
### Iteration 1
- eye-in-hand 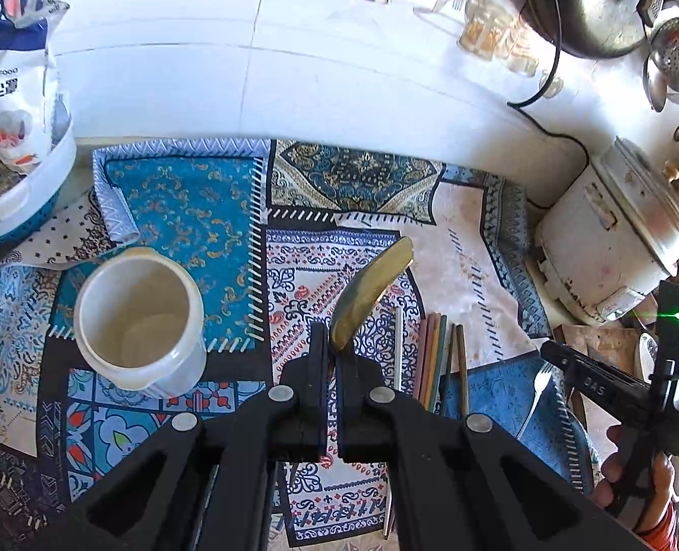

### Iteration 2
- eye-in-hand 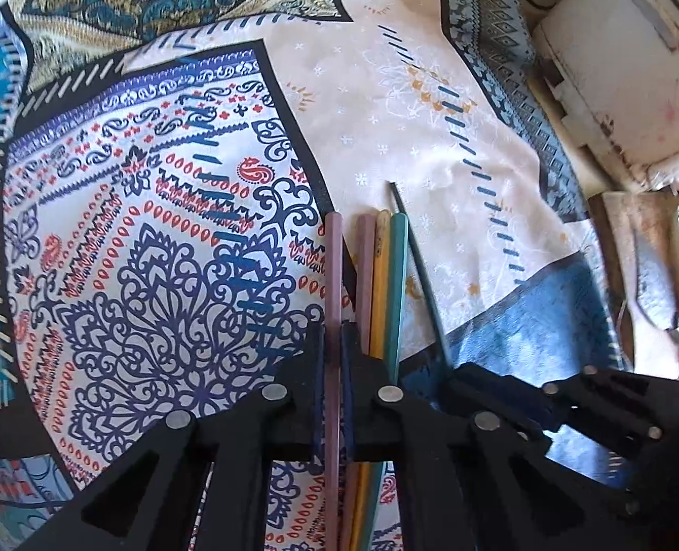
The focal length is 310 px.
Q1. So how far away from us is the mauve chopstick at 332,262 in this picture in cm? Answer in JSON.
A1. {"estimate_cm": 13.1}

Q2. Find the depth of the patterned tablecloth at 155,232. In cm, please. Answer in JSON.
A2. {"estimate_cm": 11.6}

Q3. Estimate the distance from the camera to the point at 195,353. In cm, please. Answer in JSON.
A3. {"estimate_cm": 11.4}

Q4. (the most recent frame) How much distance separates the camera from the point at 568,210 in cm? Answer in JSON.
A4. {"estimate_cm": 19.1}

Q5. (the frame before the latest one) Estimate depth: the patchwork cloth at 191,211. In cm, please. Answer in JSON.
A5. {"estimate_cm": 32.5}

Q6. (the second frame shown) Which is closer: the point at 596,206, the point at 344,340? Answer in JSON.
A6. {"estimate": "point at 344,340"}

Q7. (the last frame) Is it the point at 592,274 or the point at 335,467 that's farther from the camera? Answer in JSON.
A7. {"estimate": "point at 592,274"}

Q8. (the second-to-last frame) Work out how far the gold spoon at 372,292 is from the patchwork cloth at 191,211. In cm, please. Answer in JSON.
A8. {"estimate_cm": 29.7}

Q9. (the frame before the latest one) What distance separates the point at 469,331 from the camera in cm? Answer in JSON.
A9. {"estimate_cm": 35.2}

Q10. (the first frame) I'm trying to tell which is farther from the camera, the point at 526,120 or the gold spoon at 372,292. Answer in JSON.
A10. {"estimate": "point at 526,120"}

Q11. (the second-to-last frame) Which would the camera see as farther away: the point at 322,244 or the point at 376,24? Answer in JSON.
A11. {"estimate": "point at 322,244"}

